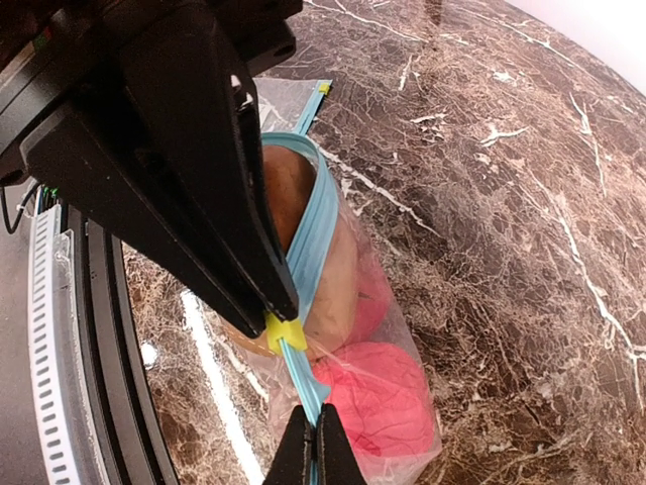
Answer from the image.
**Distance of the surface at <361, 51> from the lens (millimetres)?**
approx. 394 millimetres

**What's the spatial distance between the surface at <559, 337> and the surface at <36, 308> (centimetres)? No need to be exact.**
approx. 45 centimetres

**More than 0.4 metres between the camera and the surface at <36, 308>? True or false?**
false

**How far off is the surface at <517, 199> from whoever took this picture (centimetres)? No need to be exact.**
approx. 26 centimetres

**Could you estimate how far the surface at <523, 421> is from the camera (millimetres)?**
approx. 173 millimetres

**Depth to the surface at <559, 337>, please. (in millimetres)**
approx. 195 millimetres

